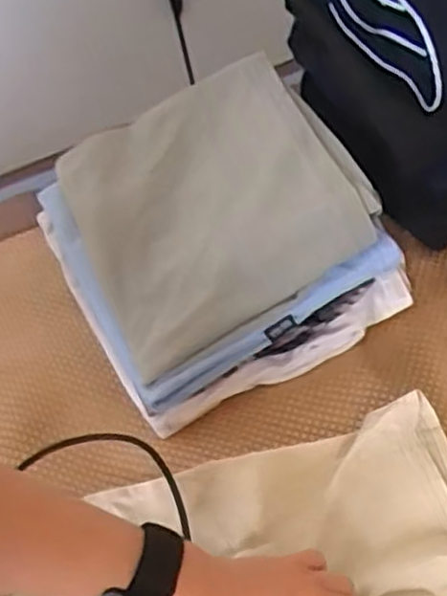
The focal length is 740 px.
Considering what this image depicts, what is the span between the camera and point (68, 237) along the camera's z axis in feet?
2.263

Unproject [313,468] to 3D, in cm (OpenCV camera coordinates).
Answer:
(6.4, 12.3, 51.7)

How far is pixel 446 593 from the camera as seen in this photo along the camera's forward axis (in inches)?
17.63

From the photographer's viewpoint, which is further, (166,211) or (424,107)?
(166,211)

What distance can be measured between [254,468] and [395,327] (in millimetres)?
166

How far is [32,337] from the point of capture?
0.642m

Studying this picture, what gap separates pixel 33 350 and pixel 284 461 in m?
0.237

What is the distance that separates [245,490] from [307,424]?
7.2cm

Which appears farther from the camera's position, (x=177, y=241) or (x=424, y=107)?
(x=177, y=241)

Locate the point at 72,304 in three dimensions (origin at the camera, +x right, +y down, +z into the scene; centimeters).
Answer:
(-12.9, 0.8, 65.5)

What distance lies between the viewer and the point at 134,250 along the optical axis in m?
0.625

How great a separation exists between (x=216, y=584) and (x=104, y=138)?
430mm

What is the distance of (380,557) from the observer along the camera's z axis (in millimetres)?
477

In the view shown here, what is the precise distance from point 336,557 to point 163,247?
10.83 inches

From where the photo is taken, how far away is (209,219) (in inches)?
23.74

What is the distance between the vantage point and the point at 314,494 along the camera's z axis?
502 millimetres

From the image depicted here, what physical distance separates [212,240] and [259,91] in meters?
0.153

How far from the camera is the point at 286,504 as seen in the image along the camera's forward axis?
0.505m

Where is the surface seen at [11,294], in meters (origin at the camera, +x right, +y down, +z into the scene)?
(-0.187, -0.001, 0.683)

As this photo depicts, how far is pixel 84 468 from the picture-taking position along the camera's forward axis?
0.555 m
